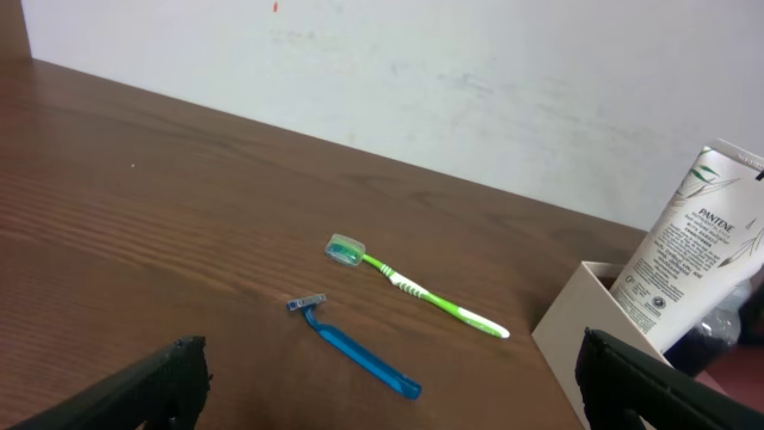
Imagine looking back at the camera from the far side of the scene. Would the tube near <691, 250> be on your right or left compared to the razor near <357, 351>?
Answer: Left.
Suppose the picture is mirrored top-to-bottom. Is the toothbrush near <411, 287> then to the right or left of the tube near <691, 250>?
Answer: Left.
